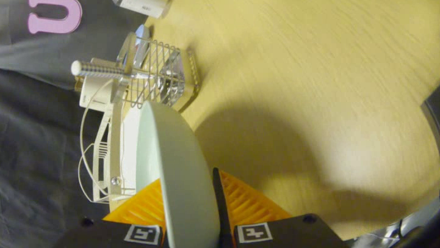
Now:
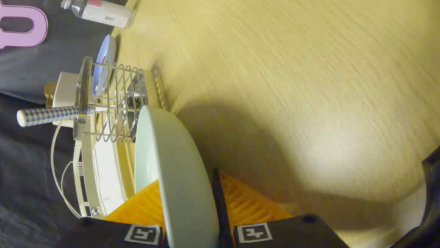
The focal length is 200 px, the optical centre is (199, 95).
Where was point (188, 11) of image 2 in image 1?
[221, 3]
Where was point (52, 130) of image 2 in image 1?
[78, 112]
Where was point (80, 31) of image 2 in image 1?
[112, 22]
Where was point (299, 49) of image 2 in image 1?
[309, 30]
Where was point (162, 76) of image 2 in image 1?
[196, 56]
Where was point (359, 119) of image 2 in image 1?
[355, 80]
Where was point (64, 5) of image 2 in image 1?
out of view
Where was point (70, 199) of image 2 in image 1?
[84, 182]
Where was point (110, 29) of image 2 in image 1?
[145, 18]
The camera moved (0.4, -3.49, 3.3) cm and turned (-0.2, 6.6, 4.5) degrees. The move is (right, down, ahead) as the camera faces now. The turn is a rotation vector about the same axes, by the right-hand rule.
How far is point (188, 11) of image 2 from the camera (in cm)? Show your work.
Same point in image 1: (221, 3)
Lens distortion: too large to triangulate
Depth: about 23.3 cm
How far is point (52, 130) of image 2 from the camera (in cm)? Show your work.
Same point in image 1: (78, 112)
Lens distortion: too large to triangulate
Depth: about 86.5 cm
